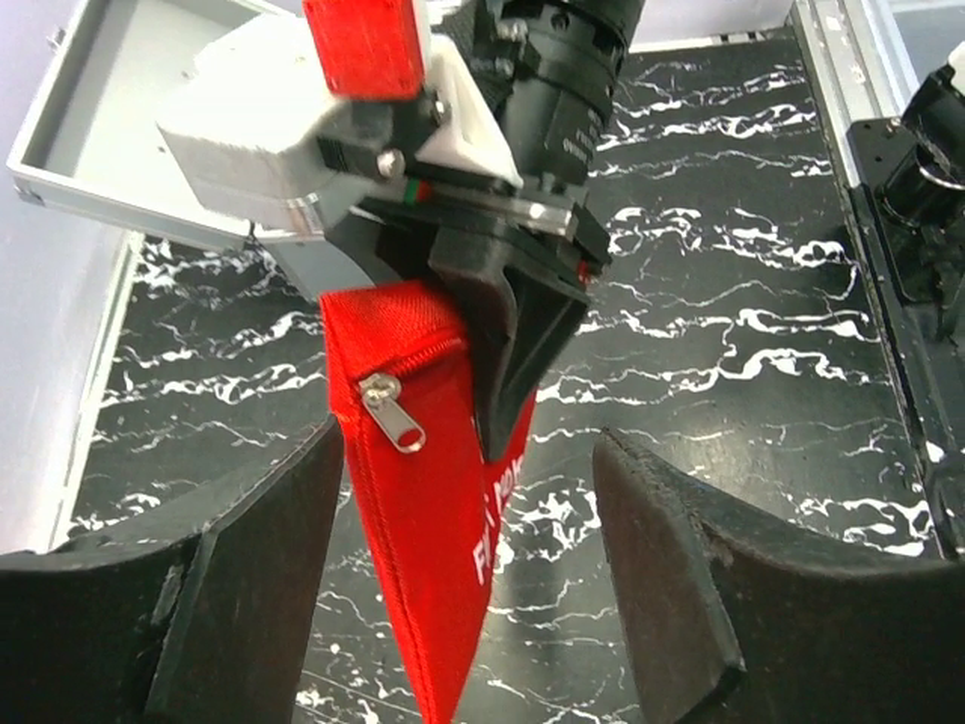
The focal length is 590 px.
### Is 0.02 m more than the distance from the fingertips to the red pouch at <430, 496>?
no

